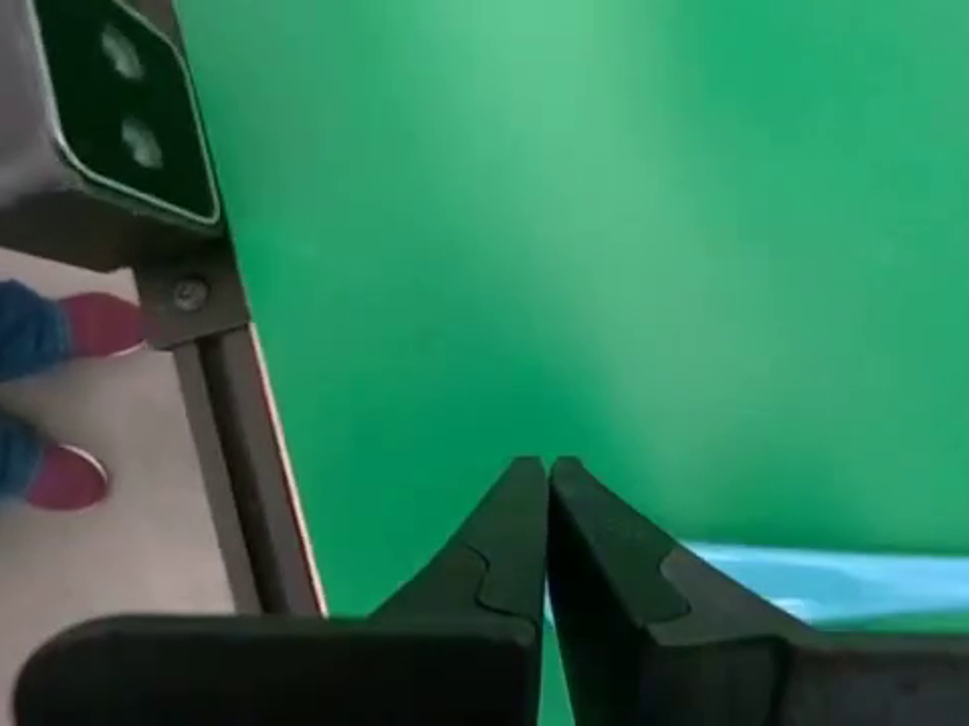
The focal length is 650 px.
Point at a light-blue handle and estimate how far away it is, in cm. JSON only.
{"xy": [830, 585], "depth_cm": 12.9}
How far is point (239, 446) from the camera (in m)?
0.151
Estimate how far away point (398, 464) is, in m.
0.142
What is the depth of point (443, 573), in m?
0.065
